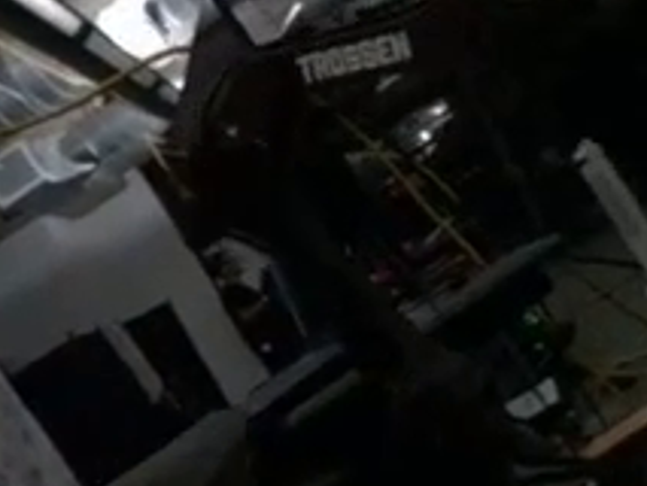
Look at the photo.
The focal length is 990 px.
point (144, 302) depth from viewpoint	508.9 centimetres
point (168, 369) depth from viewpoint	495.9 centimetres
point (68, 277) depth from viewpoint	506.4 centimetres
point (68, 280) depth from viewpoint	506.2 centimetres
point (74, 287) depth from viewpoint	506.1 centimetres
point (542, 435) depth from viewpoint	83.9 centimetres
